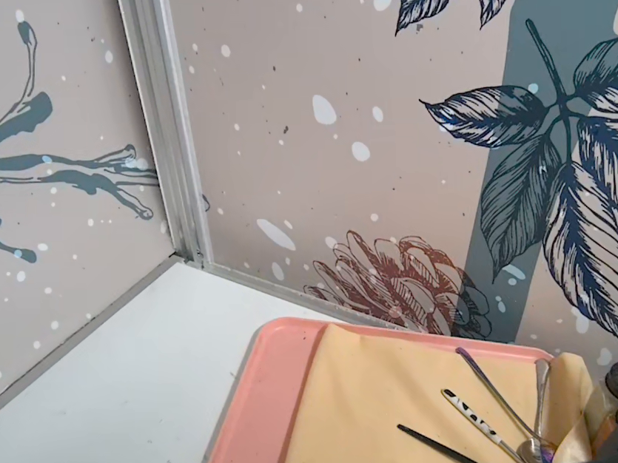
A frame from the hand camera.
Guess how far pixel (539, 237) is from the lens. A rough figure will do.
0.55m

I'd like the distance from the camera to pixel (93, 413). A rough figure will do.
0.56m

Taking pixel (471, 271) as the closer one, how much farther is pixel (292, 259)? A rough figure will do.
0.15m

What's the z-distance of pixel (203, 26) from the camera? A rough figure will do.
0.65m

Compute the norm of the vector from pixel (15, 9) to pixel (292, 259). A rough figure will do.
0.40m

